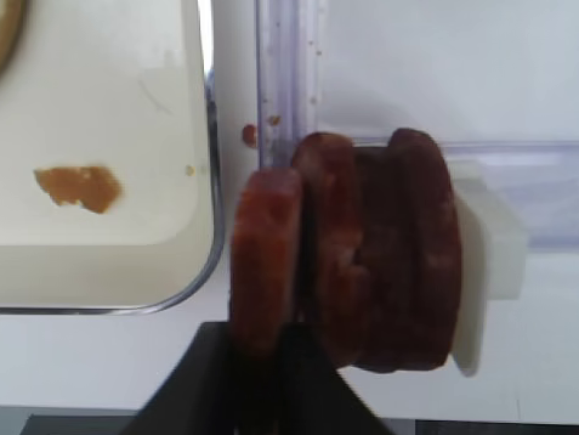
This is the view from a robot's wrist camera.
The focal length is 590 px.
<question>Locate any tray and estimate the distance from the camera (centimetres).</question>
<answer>column 49, row 263, 19 centimetres</answer>
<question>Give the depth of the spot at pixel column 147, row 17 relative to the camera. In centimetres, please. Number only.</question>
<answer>16</answer>
